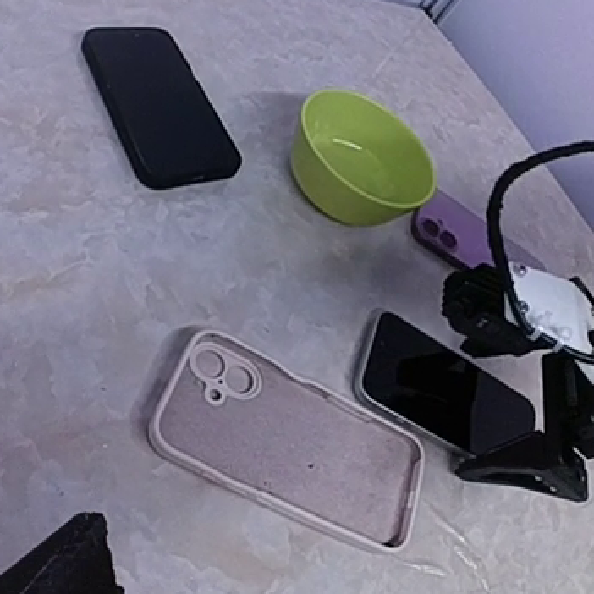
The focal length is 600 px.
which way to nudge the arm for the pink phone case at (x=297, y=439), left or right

left

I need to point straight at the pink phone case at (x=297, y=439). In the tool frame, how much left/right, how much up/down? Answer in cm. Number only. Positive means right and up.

(-3.3, -14.0)

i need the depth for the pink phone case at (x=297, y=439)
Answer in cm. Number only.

31.1

